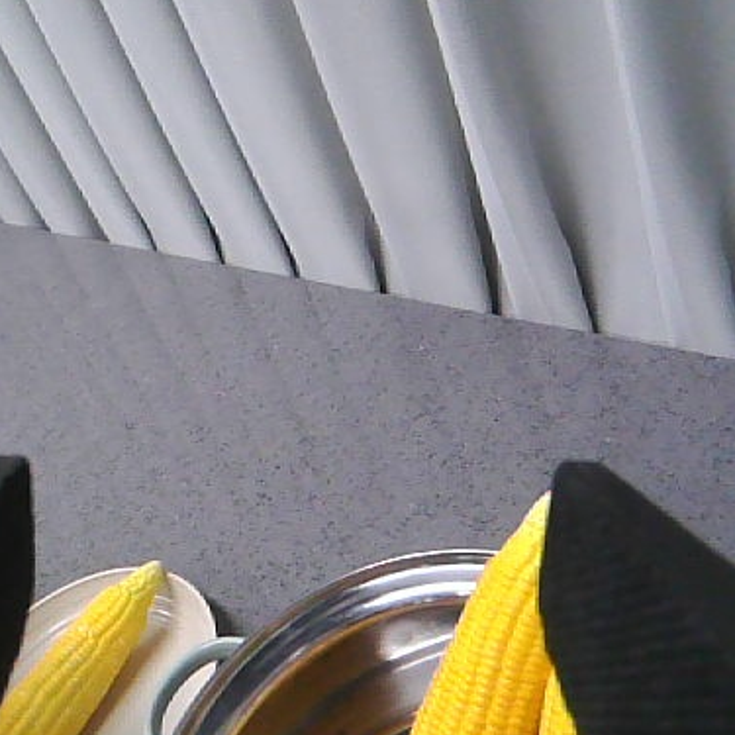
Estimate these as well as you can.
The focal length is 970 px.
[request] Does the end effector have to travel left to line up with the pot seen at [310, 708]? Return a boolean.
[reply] False
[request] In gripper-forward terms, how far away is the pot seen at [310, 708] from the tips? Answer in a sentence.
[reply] In the gripper's forward direction, the gap from the tips to the pot seen at [310, 708] measures 251mm.
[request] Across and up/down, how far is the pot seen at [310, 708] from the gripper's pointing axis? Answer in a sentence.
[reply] The alignment correction needed for the pot seen at [310, 708] in the end effector's frame is 10mm to the right and 272mm down.
